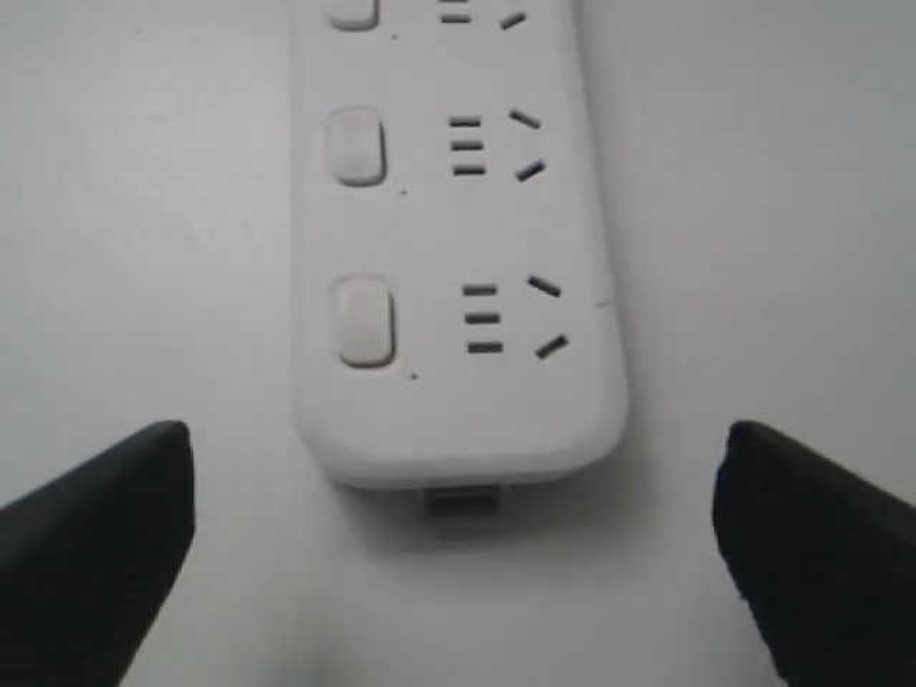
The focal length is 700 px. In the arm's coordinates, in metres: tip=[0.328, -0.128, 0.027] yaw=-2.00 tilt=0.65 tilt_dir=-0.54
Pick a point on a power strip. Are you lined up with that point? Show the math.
Power strip: pixel (458, 388)
Spot straight below the gripper: (449, 503)
Gap right in the image ≈ 0.000 m
Gap up in the image ≈ 0.022 m
Image right, in the arm's axes = (cos(yaw), sin(yaw)) = (cos(-2.00), sin(-2.00)) = (-0.416, -0.909)
Image up, in the arm's axes = (-sin(yaw), cos(yaw)) = (0.909, -0.416)
Move = gap right × image right + gap up × image up = 0.000 × (-0.416, -0.909) + 0.022 × (0.909, -0.416) = (0.020, -0.009) m
Target = tip + move = (0.328, -0.128) + (0.020, -0.009) = (0.348, -0.137) m
Distance to move = √(0.020² + (-0.009)²) = 0.022 m
Lined up (within 0.02 m)? 0.022 ≥ 0.02, so no
